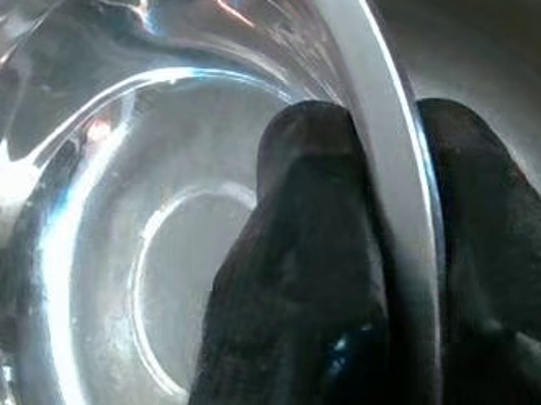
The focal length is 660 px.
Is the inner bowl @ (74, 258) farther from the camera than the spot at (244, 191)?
Yep
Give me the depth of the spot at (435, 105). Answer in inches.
About 3 inches
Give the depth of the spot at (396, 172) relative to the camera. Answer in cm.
About 7 centimeters
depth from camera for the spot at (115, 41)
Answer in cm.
About 14 centimeters
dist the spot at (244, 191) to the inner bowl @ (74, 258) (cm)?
About 5 centimeters
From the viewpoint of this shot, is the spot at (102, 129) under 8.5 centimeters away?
Nope
